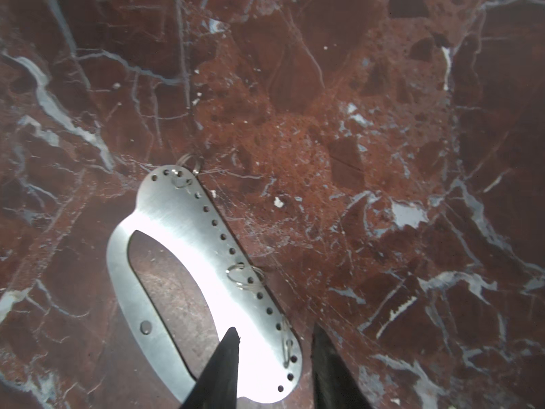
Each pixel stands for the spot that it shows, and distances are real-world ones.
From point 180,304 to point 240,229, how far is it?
2.26 inches

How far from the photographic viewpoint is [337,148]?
146 millimetres

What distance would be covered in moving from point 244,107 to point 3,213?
0.181 m

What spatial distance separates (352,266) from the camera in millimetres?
139

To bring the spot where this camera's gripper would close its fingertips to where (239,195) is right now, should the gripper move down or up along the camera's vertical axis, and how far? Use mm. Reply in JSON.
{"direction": "up", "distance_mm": 57}

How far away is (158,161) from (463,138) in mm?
194

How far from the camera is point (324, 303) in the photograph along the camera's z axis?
0.138 m

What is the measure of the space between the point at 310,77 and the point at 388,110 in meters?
0.054

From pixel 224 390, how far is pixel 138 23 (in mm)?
216

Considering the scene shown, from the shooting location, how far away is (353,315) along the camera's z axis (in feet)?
0.446

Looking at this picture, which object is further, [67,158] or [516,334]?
[67,158]

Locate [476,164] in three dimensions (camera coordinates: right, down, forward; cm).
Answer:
(12.3, -2.2, 13.9)

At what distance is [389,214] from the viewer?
14.0cm

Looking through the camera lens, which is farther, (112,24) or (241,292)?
(112,24)

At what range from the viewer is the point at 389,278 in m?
0.136

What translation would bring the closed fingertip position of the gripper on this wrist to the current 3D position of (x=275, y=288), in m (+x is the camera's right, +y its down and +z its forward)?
(0.003, -0.003, 0.047)

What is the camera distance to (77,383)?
14.5 centimetres

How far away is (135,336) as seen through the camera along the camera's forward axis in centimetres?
14.5

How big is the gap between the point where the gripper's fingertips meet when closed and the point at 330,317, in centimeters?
5.7

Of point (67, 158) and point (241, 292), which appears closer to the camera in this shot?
point (241, 292)

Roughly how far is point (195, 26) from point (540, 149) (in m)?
0.231

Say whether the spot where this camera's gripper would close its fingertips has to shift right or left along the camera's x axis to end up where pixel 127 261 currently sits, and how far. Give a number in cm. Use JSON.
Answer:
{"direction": "left", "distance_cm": 9.3}

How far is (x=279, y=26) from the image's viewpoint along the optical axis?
158mm

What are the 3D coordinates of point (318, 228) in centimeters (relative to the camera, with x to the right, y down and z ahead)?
(2.8, 1.4, 14.2)

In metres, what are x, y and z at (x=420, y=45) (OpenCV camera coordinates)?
(0.095, -0.096, 0.149)
